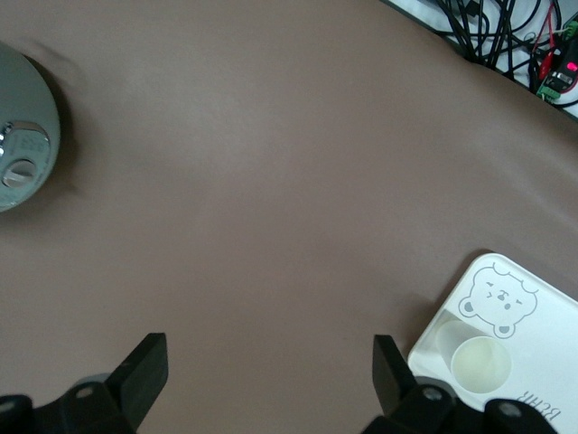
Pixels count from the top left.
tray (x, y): column 551, row 357
